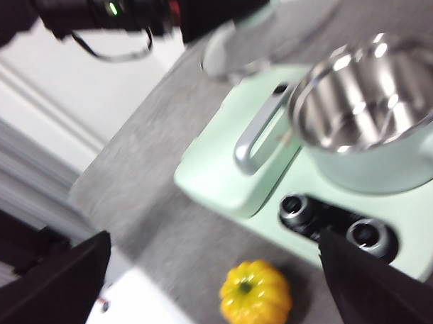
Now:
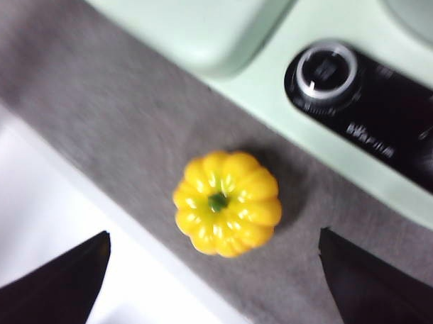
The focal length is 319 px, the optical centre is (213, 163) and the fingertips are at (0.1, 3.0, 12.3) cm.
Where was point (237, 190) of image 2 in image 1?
[256, 278]
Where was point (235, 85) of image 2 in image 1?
[252, 220]
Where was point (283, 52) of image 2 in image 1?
[277, 201]
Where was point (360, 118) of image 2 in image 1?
[318, 229]
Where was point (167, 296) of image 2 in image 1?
out of view
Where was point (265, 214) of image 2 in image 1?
[274, 294]
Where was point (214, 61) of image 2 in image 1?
[239, 205]
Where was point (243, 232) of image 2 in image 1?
[261, 308]
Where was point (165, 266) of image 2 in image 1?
out of view
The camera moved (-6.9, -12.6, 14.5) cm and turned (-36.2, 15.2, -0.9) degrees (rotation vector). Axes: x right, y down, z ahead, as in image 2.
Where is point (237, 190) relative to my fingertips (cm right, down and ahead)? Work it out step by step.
In image 1: (256, 278)
Lens distortion: small
With the camera's turn undone = (256, 278) rotated by (36.2, -15.2, 0.9) degrees = (168, 68)
Disparity in y = 68 - 190 = -122 px
Pixels from centre = 68 - 163 = -95 px
Depth = (focal length * move down - pixels from centre * move ahead) / disparity = (319 * (-12.6) - (-95) * 14.5) / (-122) = (-4019.4 - (-1377.5)) / (-122) = -2641.9 / (-122) = 21.7 cm
Right of the camera = (x - centre x) * depth / focal length = (237 - 213) * 21.7 / 319 = 1.6 cm
Down from the camera = (y - centre y) * depth / focal length = (190 - 163) * 21.7 / 319 = 1.8 cm
From the fingertips = (right, down, depth) - fingertips = (1.6, 1.8, 21.7) - (0.1, 3.0, 12.3) = (1.5, -1.2, 9.4) cm
Would the fingertips close on that exact spot? no
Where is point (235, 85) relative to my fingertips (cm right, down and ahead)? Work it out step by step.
In image 1: (252, 220)
Lens distortion: small
With the camera's turn undone = (252, 220) rotated by (36.2, -15.2, 0.9) degrees = (164, 5)
Disparity in y = 5 - 85 = -80 px
Pixels from centre = 5 - 163 = -158 px
Depth = (focal length * move down - pixels from centre * move ahead) / disparity = (319 * (-12.6) - (-158) * 14.5) / (-80) = (-4019.4 - (-2291)) / (-80) = -1728.4 / (-80) = 21.6 cm
Right of the camera = (x - centre x) * depth / focal length = (235 - 213) * 21.6 / 319 = 1.5 cm
Down from the camera = (y - centre y) * depth / focal length = (85 - 163) * 21.6 / 319 = -5.3 cm
From the fingertips = (right, down, depth) - fingertips = (1.5, -5.3, 21.6) - (0.1, 3.0, 12.3) = (1.4, -8.3, 9.3) cm
Would the fingertips close on that exact spot? no
